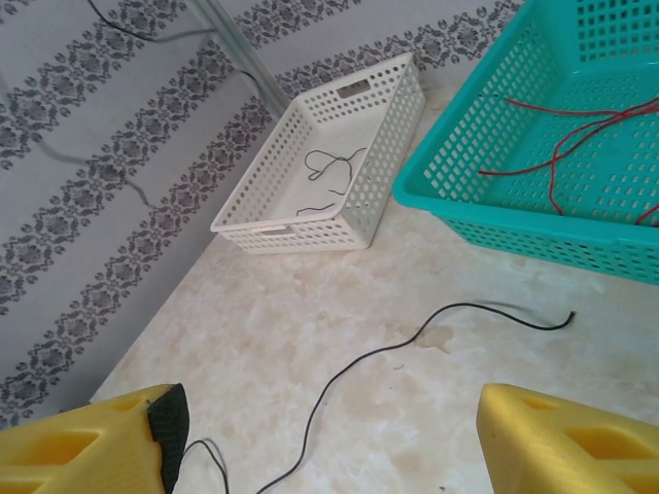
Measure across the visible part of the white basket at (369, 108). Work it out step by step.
True size: about 36.2 cm
Edges: (278, 252), (407, 55)
Size in the image = sqrt((407 - 278)^2 + (252 - 55)^2) = 235 px
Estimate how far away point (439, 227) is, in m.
0.47
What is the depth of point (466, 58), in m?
0.60
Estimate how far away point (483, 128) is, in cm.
44.0
